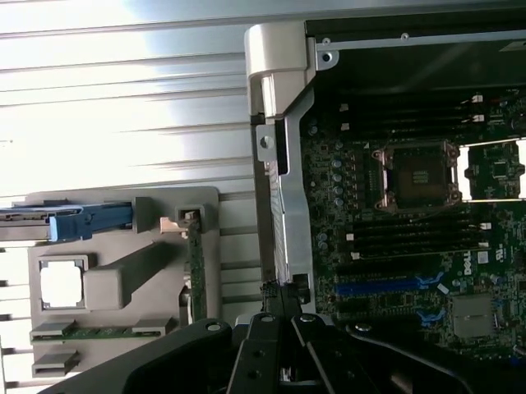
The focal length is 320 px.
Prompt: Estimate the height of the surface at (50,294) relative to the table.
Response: 25 mm.

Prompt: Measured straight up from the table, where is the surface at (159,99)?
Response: 0 mm.

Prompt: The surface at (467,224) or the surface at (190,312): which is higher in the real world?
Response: The surface at (190,312).

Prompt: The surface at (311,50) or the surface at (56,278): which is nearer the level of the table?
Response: The surface at (56,278).

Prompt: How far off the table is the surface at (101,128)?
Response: 0 mm.

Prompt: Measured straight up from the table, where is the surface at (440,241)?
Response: 18 mm.

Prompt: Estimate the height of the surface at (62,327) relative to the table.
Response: 27 mm.

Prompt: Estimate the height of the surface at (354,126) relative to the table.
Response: 20 mm.

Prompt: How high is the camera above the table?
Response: 370 mm.

